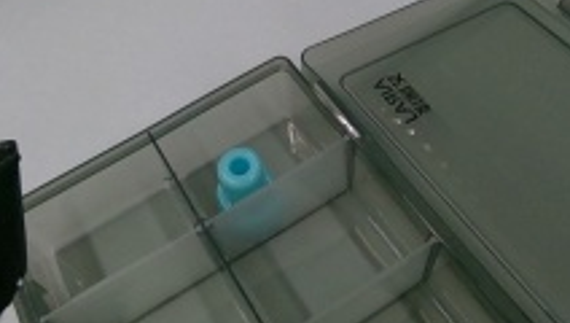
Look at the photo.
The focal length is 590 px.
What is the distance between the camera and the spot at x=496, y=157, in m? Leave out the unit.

0.251

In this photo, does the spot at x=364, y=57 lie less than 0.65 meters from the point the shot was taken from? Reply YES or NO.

YES

